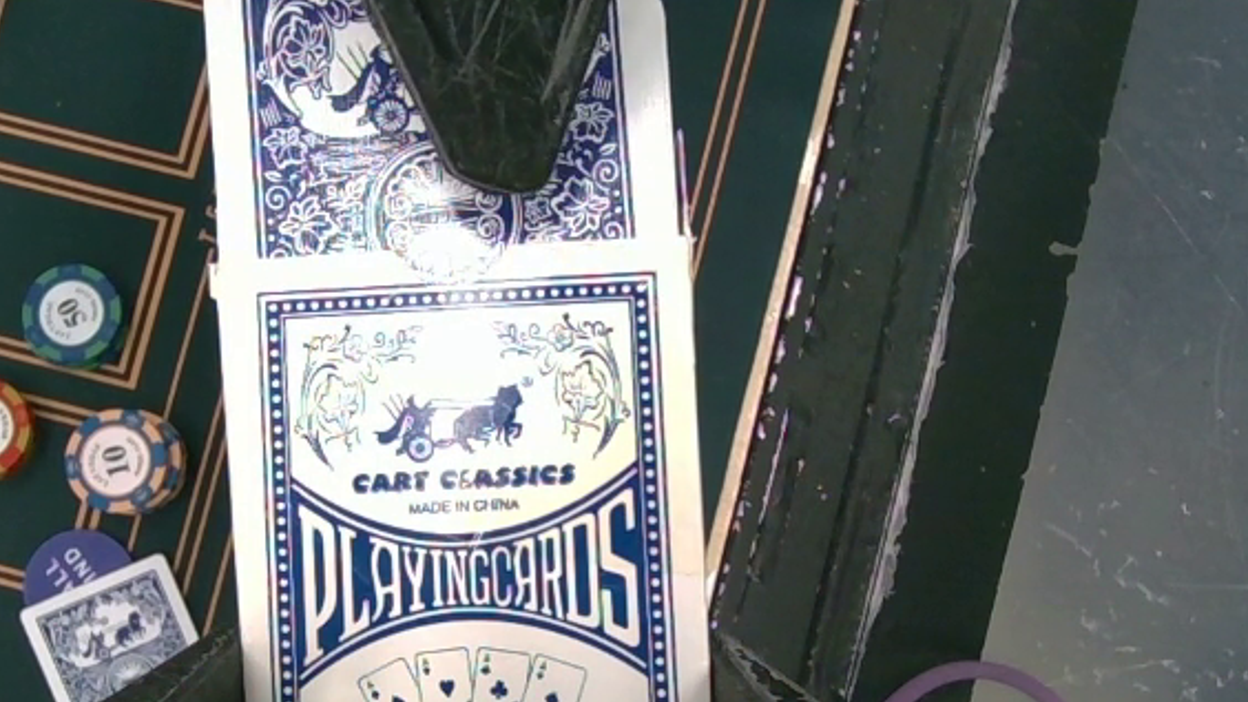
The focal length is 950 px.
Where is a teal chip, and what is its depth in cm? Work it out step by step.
Location: (71, 315)
Opposite edges: (71, 264), (71, 366)
Size in the image = 366 - 264 = 102 px
Physical size ≈ 4.1 cm
Depth = focal length × physical size / size in the image = 950 × 4.1 / 102 = 38.2 cm
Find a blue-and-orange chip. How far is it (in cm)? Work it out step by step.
Location: (125, 459)
Opposite edges: (65, 462), (186, 462)
Size in the image = 186 - 65 = 121 px
Physical size ≈ 4.6 cm
Depth = focal length × physical size / size in the image = 950 × 4.6 / 121 = 36.1 cm
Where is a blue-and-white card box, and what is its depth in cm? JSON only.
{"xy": [472, 592], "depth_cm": 12.7}
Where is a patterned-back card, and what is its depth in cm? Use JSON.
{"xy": [328, 105], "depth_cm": 13.1}
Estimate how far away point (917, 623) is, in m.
0.384
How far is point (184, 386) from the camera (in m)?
0.393
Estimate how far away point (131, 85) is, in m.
0.399
